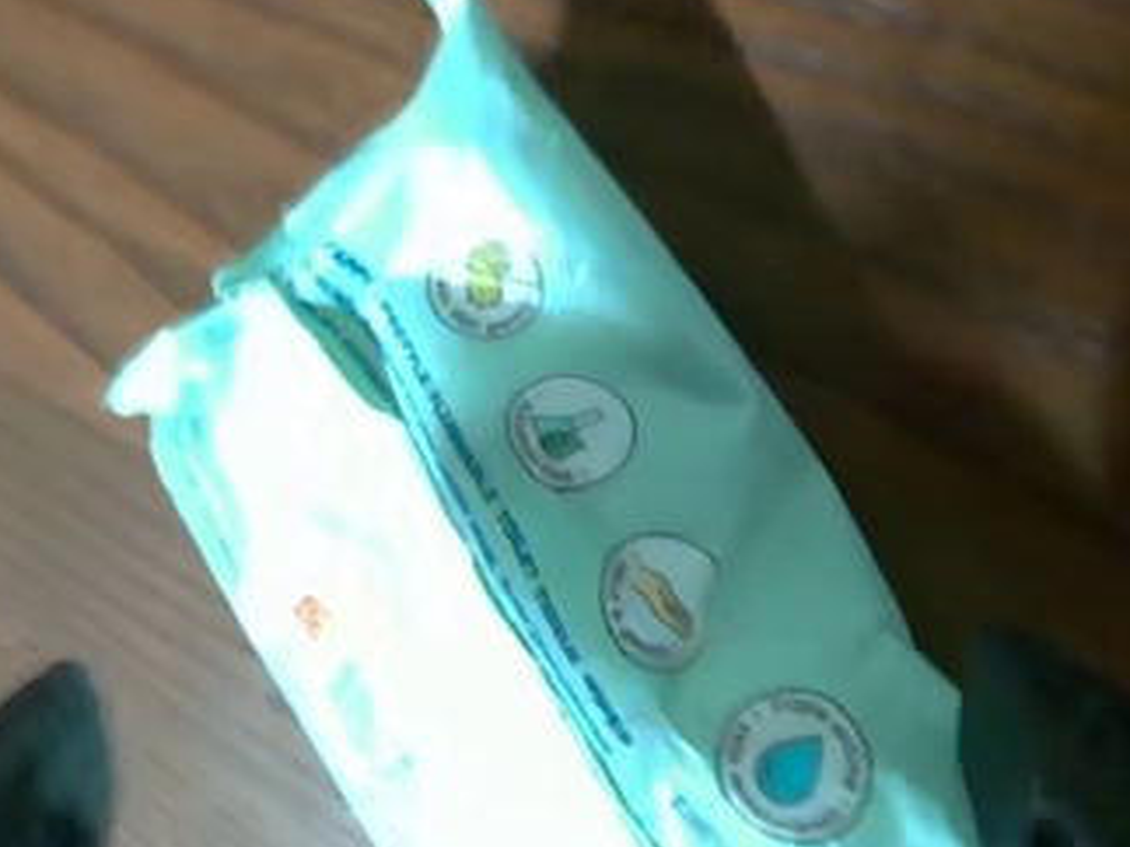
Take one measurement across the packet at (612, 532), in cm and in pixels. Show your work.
Actual size ≈ 6.7 cm
Edges: (298, 722), (792, 424)
Apparent size = √((792 - 298)² + (722 - 424)²) = 577 px
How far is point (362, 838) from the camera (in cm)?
16.4
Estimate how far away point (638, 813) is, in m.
0.105
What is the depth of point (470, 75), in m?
0.116
